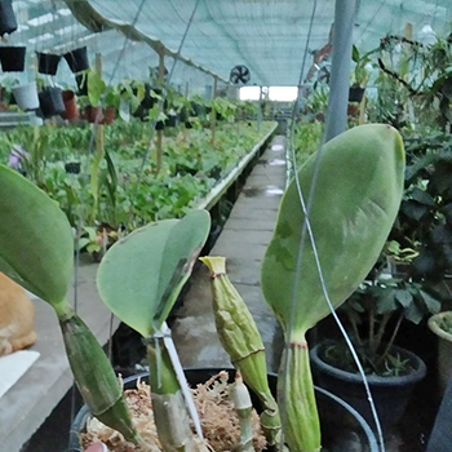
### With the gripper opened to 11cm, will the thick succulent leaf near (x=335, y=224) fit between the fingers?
yes

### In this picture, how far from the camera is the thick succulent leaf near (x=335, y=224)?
40.5cm

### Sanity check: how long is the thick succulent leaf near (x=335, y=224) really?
10.7cm

